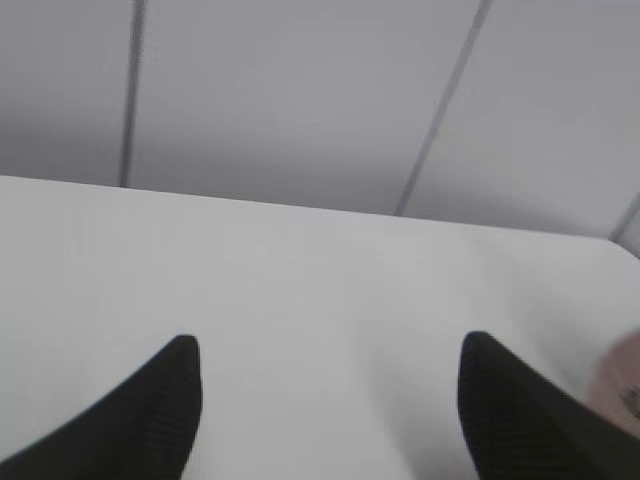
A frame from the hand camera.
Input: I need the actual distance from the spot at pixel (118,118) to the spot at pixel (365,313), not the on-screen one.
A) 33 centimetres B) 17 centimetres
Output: A
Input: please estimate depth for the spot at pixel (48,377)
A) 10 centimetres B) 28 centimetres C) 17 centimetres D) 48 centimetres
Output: B
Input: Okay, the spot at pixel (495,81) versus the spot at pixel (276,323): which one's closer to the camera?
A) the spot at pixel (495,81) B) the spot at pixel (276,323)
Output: B
